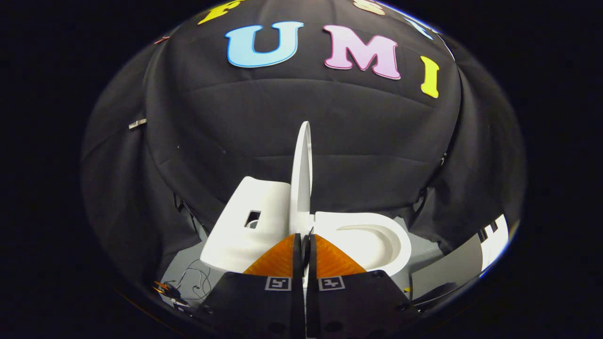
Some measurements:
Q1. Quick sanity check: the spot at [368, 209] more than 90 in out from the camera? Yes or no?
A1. No.

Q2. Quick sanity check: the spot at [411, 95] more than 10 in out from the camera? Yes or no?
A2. Yes.

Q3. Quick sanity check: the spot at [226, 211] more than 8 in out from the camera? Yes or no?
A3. Yes.

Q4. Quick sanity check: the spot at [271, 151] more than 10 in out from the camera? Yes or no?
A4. Yes.

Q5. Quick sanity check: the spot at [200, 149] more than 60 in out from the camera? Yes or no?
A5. No.

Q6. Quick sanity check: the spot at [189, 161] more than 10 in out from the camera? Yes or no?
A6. Yes.

